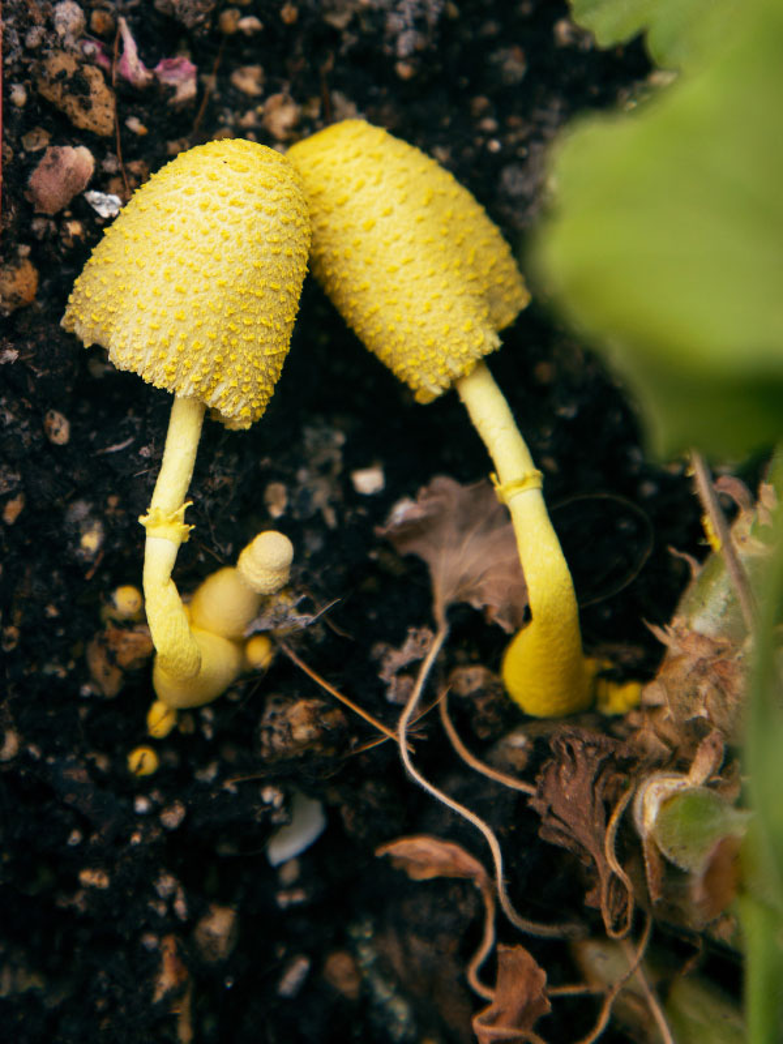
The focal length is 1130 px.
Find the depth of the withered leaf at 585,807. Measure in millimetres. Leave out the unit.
124
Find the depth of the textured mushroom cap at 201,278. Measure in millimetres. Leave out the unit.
122
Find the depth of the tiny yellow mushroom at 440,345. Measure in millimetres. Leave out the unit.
132
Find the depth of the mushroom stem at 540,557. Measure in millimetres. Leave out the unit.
134
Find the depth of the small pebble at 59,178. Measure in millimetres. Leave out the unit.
130
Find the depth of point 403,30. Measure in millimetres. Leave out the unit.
147
